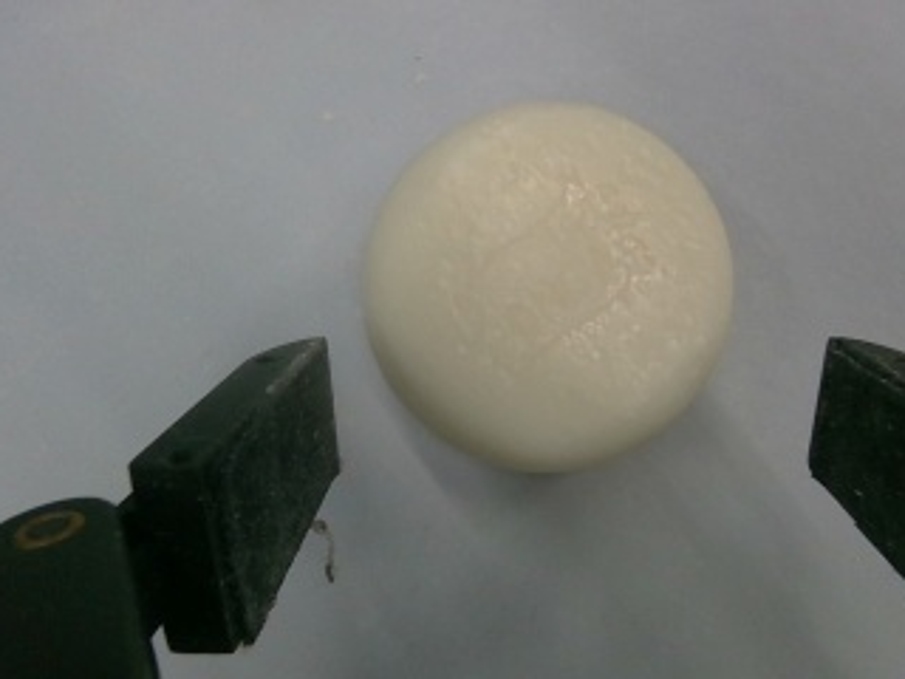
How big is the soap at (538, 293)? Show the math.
Physical span ~ 6.2 cm
Endpoints: (418, 414), (676, 156)
Apparent span = sqrt((676 - 418)**2 + (414 - 156)**2) = 365 px
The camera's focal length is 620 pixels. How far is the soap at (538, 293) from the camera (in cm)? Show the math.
Distance from the camera = focal length * physical span / apparent span = 620 * 6.2 / 365 = 10.5 cm
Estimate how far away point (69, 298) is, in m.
0.133
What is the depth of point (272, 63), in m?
0.140
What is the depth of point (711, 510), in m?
0.125
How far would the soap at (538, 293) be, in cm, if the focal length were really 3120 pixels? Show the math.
Distance from the camera = focal length * physical span / apparent span = 3120 * 6.2 / 365 = 53.0 cm
